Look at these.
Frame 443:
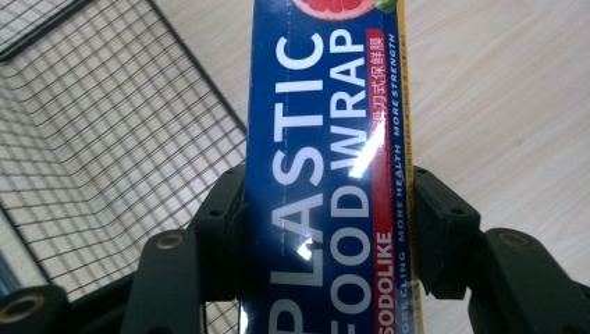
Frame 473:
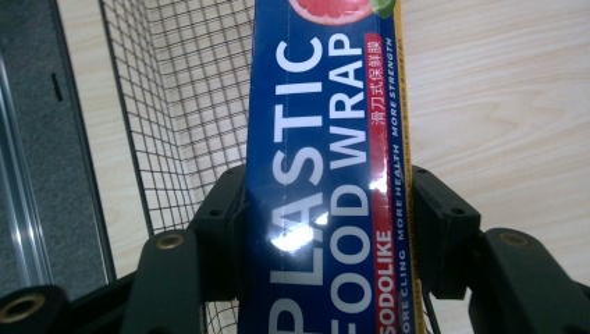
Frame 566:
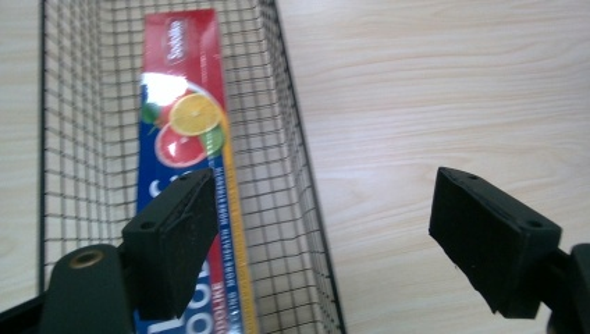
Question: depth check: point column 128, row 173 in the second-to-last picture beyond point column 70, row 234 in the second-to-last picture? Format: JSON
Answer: {"result": false}

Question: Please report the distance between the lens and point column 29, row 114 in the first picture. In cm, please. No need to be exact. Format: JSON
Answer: {"result_cm": 25}

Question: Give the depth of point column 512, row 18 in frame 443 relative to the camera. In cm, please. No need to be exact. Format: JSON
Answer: {"result_cm": 25}

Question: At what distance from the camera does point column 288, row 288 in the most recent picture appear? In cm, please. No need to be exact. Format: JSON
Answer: {"result_cm": 23}

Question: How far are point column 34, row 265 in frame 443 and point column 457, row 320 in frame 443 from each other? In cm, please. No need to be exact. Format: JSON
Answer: {"result_cm": 35}

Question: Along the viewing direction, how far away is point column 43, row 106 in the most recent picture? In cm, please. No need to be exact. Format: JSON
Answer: {"result_cm": 17}

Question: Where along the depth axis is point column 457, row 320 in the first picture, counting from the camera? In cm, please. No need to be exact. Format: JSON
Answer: {"result_cm": 24}

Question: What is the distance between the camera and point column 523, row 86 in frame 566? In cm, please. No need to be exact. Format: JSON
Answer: {"result_cm": 31}

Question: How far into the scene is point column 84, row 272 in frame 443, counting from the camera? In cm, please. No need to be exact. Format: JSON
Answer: {"result_cm": 25}

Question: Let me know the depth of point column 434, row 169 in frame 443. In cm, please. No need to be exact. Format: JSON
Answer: {"result_cm": 24}

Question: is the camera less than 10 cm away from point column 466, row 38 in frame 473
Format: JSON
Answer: {"result": false}

